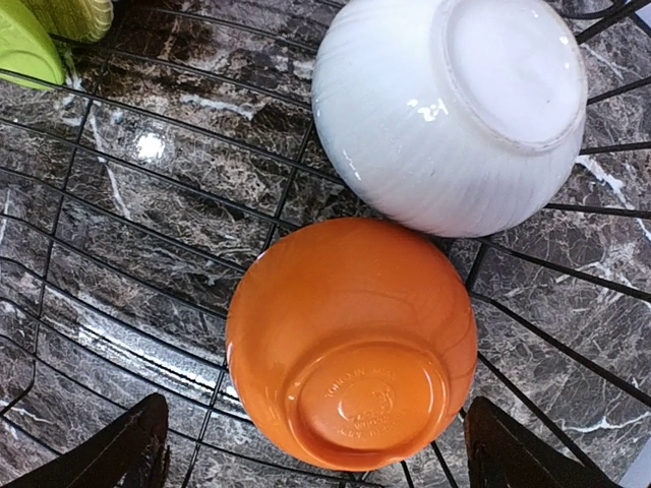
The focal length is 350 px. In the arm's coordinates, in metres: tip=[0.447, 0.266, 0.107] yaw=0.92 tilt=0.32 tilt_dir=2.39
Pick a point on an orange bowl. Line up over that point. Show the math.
Orange bowl: at (351, 329)
Spot straight below the gripper: (316, 401)
Gap right in the picture ≈ 0.010 m
Gap up in the picture ≈ 0.024 m
Picture right, in the arm's axes = (cos(yaw), sin(yaw)) = (cos(0.92), sin(0.92)) = (0.606, 0.796)
Picture up, in the arm's axes = (-sin(yaw), cos(yaw)) = (-0.796, 0.606)
Move = gap right * picture right + gap up * picture up = 0.010 * (0.606, 0.796) + 0.024 * (-0.796, 0.606) = (-0.013, 0.023) m
Target = tip + move = (0.447, 0.266) + (-0.013, 0.023) = (0.434, 0.289) m
Length of the move = sqrt((-0.013)^2 + 0.023^2) = 0.026 m
Lined up before moving (within 0.02 m)? 0.026 >= 0.02, so no
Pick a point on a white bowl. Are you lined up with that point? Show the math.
White bowl: at (449, 102)
Spot straight below the gripper: (316, 401)
Gap right in the picture ≈ 0.037 m
Gap up in the picture ≈ 0.091 m
Picture right, in the arm's axes = (cos(yaw), sin(yaw)) = (cos(0.92), sin(0.92)) = (0.606, 0.796)
Picture up, in the arm's axes = (-sin(yaw), cos(yaw)) = (-0.796, 0.606)
Move = gap right * picture right + gap up * picture up = 0.037 * (0.606, 0.796) + 0.091 * (-0.796, 0.606) = (-0.050, 0.085) m
Target = tip + move = (0.447, 0.266) + (-0.050, 0.085) = (0.397, 0.351) m
Length of the move = sqrt((-0.050)^2 + 0.085^2) = 0.099 m
Lined up (within 0.02 m)? 0.099 >= 0.02, so no
